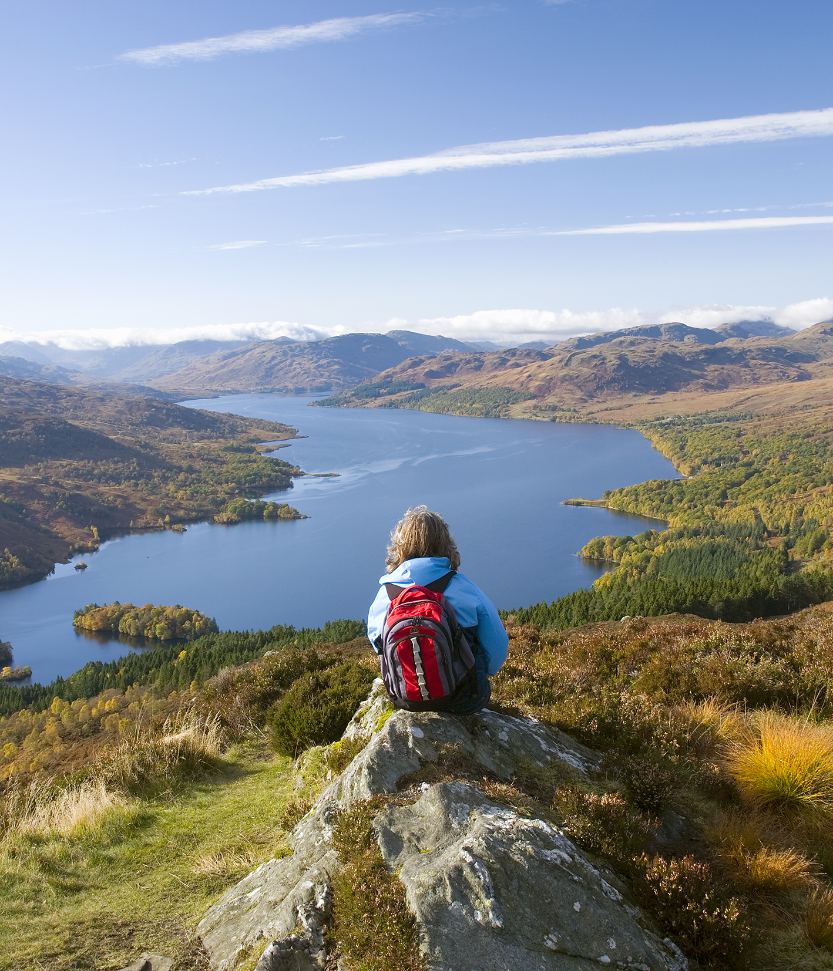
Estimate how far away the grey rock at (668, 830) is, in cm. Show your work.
Endpoints: (678, 815), (660, 845)
True size ~ 23.9 cm
Apparent size = sqrt((678 - 660)**2 + (845 - 815)**2) = 35 px
Focal length ~ 610 px
Distance from the camera = focal length * true size / apparent size = 610 * 23.9 / 35 = 416.5 cm
